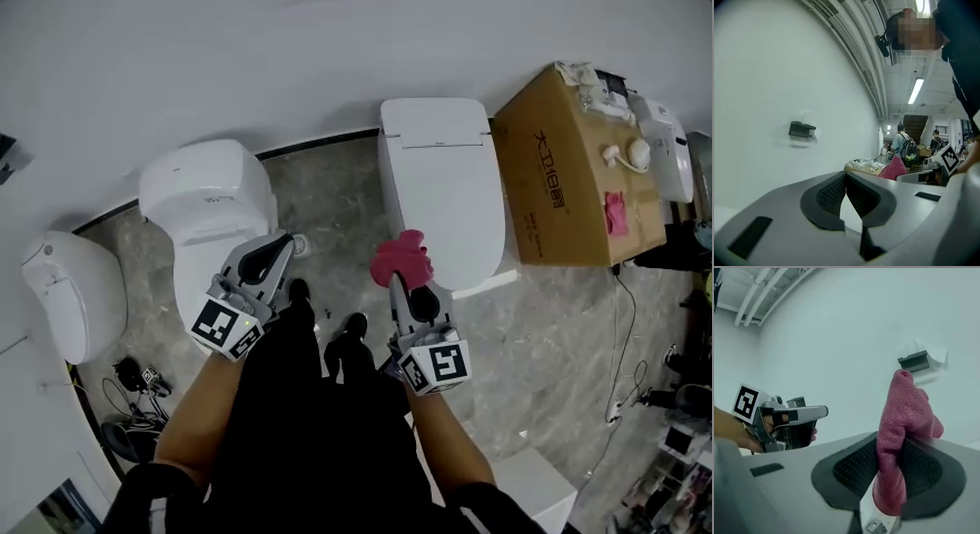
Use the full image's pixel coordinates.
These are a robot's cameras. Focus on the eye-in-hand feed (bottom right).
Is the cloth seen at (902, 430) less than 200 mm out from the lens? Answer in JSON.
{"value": true}
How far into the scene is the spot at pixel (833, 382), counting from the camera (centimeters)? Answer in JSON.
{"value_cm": 93.2}
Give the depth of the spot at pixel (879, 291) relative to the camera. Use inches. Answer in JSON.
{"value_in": 23.0}
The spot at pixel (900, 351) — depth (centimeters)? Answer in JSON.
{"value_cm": 59.9}
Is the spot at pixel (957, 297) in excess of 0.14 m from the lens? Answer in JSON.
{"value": true}
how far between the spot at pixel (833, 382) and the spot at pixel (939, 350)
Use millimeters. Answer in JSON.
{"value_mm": 792}
